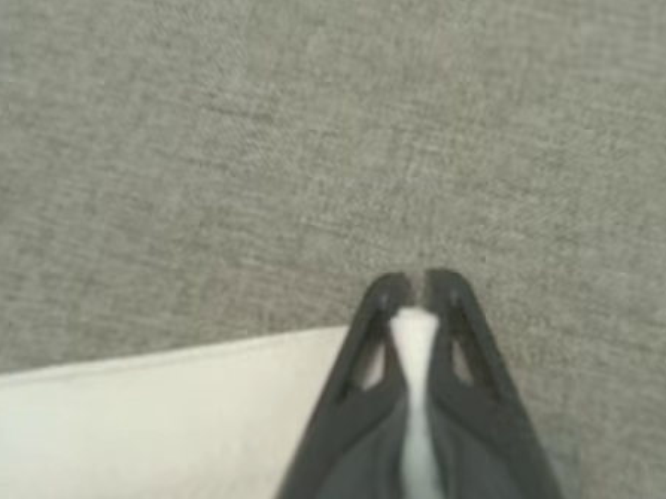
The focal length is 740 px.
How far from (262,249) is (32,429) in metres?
0.043

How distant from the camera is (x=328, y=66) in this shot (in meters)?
0.137

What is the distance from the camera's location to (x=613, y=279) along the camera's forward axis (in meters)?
0.120

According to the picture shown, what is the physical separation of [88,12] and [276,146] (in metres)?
0.047

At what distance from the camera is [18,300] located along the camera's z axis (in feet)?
0.392

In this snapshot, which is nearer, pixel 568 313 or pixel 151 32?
pixel 568 313

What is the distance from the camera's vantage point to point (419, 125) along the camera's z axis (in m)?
0.132

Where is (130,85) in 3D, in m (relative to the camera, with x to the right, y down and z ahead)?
(-0.036, -0.030, 0.135)

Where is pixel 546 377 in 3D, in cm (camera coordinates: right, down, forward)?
(3.4, 2.0, 11.4)

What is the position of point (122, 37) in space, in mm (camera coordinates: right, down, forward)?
(-39, -40, 140)

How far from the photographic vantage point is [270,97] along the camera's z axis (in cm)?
13.4

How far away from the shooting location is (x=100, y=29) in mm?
140

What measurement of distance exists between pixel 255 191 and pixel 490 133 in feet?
0.142

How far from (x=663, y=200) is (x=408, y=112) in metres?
0.048

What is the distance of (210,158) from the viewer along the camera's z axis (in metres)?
0.129

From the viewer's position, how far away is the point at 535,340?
0.381 feet

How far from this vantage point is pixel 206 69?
0.137 meters
